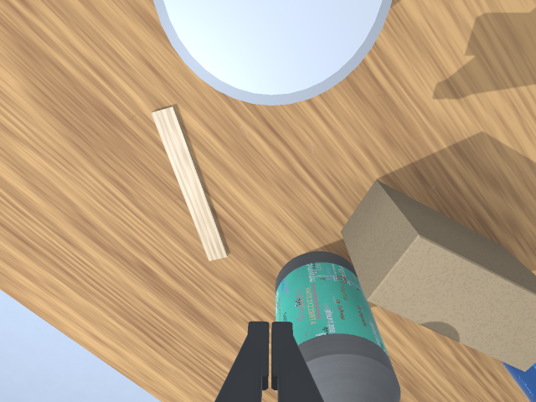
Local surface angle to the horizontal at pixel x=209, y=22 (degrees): 0
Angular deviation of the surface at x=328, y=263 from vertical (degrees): 1
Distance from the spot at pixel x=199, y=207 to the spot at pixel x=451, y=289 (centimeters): 16.2
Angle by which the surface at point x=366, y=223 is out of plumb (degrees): 0
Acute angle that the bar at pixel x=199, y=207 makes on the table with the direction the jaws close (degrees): 75
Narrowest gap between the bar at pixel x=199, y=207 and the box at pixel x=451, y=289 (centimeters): 8.5
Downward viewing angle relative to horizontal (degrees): 66
